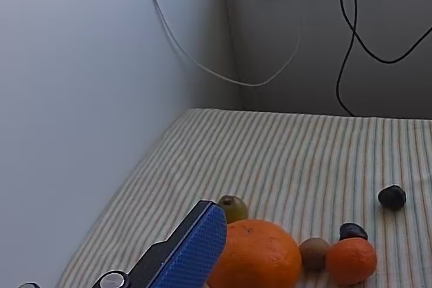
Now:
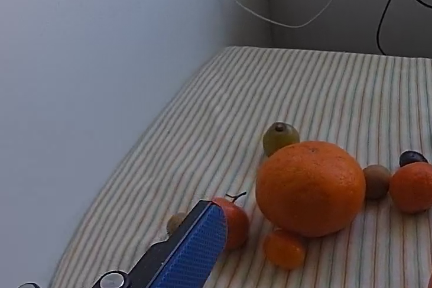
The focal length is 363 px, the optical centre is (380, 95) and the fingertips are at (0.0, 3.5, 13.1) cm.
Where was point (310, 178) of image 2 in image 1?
[244, 260]
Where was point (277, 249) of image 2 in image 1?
out of view
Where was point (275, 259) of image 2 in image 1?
out of view
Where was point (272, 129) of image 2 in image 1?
[221, 201]
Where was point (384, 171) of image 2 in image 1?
[322, 244]
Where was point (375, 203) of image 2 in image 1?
[315, 274]
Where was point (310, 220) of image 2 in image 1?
out of view
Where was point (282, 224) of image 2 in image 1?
out of view
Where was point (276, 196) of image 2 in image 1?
[217, 274]
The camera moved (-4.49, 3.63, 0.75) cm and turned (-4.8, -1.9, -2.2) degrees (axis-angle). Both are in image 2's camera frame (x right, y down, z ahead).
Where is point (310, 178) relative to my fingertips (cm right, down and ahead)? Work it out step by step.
In image 1: (244, 260)
Lens distortion: too large to triangulate
Depth by eye ≈ 21.3 cm
Right of the camera ≈ -4.2 cm
Down from the camera ≈ 5.0 cm
From the fingertips = (right, down, depth) - fingertips = (-4.2, 5.0, 21.3) - (0.0, 3.5, 13.1) = (-4.2, 1.5, 8.2) cm
Between the fingers? no
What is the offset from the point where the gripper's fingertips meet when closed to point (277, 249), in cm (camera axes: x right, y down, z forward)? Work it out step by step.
In image 1: out of view, so can't triangulate
Depth by eye ≈ 20.8 cm
Right of the camera ≈ -6.5 cm
Down from the camera ≈ 9.7 cm
From the fingertips = (right, down, depth) - fingertips = (-6.5, 9.7, 20.8) - (0.0, 3.5, 13.1) = (-6.5, 6.2, 7.7) cm
Between the fingers? no
